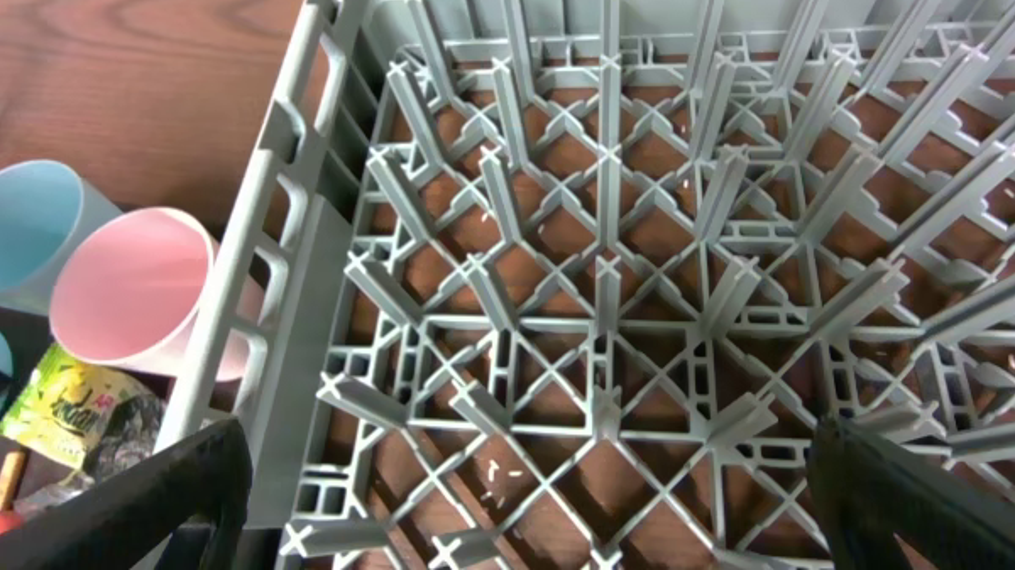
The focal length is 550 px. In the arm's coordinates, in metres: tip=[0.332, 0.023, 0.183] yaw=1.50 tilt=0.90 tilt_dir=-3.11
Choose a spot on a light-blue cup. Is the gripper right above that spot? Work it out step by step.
Light-blue cup: at (51, 208)
Spot straight below the gripper: (575, 510)
Error right in the picture ≈ -0.280 m
Error up in the picture ≈ 0.146 m
Picture right, in the arm's axes = (cos(yaw), sin(yaw)) = (cos(1.50), sin(1.50)) = (0.071, 0.997)
Picture up, in the arm's axes = (-sin(yaw), cos(yaw)) = (-0.997, 0.071)
Move = error right × picture right + error up × picture up = -0.280 × (0.071, 0.997) + 0.146 × (-0.997, 0.071) = (-0.165, -0.269) m
Goal = tip + move = (0.332, 0.023) + (-0.165, -0.269) = (0.167, -0.246) m
Length of the move = √((-0.165)² + (-0.269)²) = 0.316 m
Lined up (within 0.02 m)? 0.316 ≥ 0.02, so no
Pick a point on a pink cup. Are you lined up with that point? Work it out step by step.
Pink cup: at (137, 268)
Spot straight below the gripper: (575, 510)
Error right in the picture ≈ -0.203 m
Error up in the picture ≈ 0.100 m
Picture right, in the arm's axes = (cos(yaw), sin(yaw)) = (cos(1.50), sin(1.50)) = (0.071, 0.997)
Picture up, in the arm's axes = (-sin(yaw), cos(yaw)) = (-0.997, 0.071)
Move = error right × picture right + error up × picture up = -0.203 × (0.071, 0.997) + 0.100 × (-0.997, 0.071) = (-0.114, -0.195) m
Goal = tip + move = (0.332, 0.023) + (-0.114, -0.195) = (0.218, -0.172) m
Length of the move = √((-0.114)² + (-0.195)²) = 0.226 m
Lined up (within 0.02 m)? 0.226 ≥ 0.02, so no
